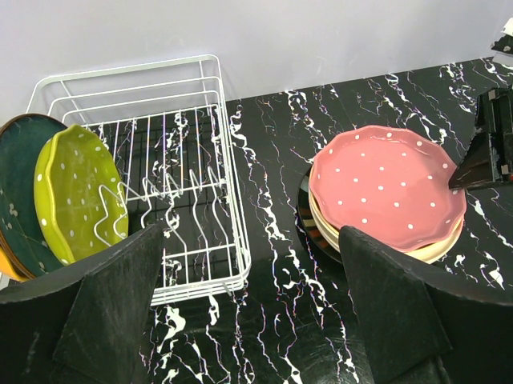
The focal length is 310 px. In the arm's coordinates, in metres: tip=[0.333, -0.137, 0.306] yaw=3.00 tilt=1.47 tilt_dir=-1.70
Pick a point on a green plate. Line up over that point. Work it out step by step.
Green plate: pixel (76, 193)
Going straight down, the gripper lands at: (264, 344)
Gap right in the picture: about -0.223 m
Gap up in the picture: about 0.143 m
Picture right, in the arm's axes = (cos(yaw), sin(yaw)) = (cos(3.00), sin(3.00)) = (-0.990, 0.141)
Picture up, in the arm's axes = (-sin(yaw), cos(yaw)) = (-0.141, -0.990)
Move = gap right * picture right + gap up * picture up = -0.223 * (-0.990, 0.141) + 0.143 * (-0.141, -0.990) = (0.201, -0.173) m
New position = tip + move = (0.333, -0.137) + (0.201, -0.173) = (0.534, -0.310) m
Distance to move = sqrt(0.201^2 + (-0.173)^2) = 0.265 m
Lined up to begin with (within 0.02 m)? 0.265 >= 0.02, so no
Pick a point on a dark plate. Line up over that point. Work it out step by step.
Dark plate: pixel (18, 193)
Going straight down, the gripper lands at: (264, 344)
Gap right in the picture: about -0.260 m
Gap up in the picture: about 0.118 m
Picture right, in the arm's axes = (cos(yaw), sin(yaw)) = (cos(3.00), sin(3.00)) = (-0.990, 0.141)
Picture up, in the arm's axes = (-sin(yaw), cos(yaw)) = (-0.141, -0.990)
Move = gap right * picture right + gap up * picture up = -0.260 * (-0.990, 0.141) + 0.118 * (-0.141, -0.990) = (0.241, -0.153) m
New position = tip + move = (0.333, -0.137) + (0.241, -0.153) = (0.574, -0.290) m
Distance to move = sqrt(0.241^2 + (-0.153)^2) = 0.285 m
Lined up to begin with (within 0.02 m)? 0.285 >= 0.02, so no
